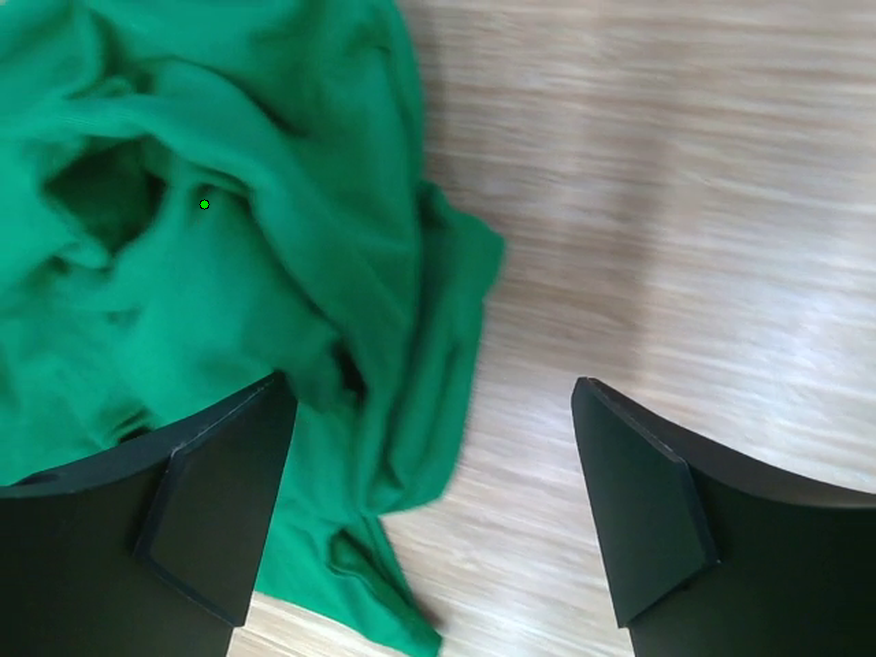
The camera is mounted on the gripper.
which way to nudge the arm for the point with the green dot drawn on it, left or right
Left.
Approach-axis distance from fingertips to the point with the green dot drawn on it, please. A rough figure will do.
4 cm.
